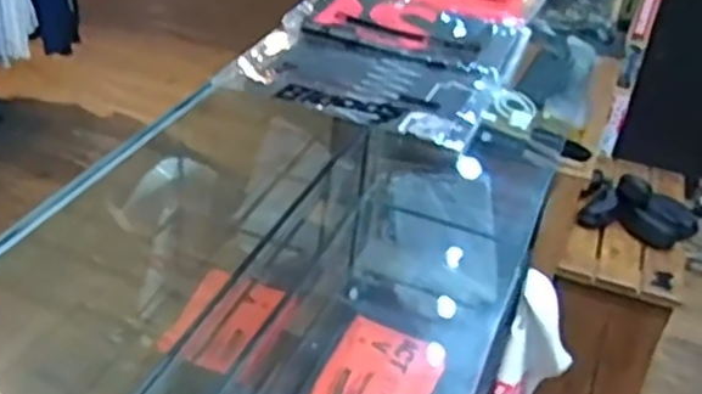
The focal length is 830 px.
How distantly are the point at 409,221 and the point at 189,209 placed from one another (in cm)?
79.3

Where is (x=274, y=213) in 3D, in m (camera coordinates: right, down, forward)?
(-0.191, 0.040, 2.047)

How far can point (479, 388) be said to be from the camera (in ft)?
5.851

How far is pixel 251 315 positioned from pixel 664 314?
990 millimetres

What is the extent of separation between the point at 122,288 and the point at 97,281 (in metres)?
0.087

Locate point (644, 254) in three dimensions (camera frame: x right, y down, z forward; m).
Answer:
(0.724, 0.143, 2.139)

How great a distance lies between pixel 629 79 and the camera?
277.0cm

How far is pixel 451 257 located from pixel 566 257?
333 millimetres

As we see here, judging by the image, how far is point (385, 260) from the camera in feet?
6.299

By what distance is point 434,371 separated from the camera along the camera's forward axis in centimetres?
172.5

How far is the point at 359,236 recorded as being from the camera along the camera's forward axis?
1916 millimetres

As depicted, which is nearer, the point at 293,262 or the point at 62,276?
the point at 293,262

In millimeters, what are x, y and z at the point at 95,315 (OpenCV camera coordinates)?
(-779, 361, 2486)

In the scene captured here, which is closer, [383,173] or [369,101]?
[369,101]

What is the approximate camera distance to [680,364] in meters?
2.621

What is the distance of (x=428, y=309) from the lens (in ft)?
6.365

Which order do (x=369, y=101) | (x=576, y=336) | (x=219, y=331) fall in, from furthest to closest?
1. (x=576, y=336)
2. (x=219, y=331)
3. (x=369, y=101)

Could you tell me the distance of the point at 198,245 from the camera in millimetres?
2429

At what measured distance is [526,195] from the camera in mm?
1826

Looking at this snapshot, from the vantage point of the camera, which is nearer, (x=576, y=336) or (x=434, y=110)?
(x=434, y=110)

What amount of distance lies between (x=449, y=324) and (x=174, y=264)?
3.070 feet

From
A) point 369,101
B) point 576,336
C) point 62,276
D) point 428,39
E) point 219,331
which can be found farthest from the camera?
point 62,276

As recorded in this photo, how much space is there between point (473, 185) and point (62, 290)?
4.342 ft
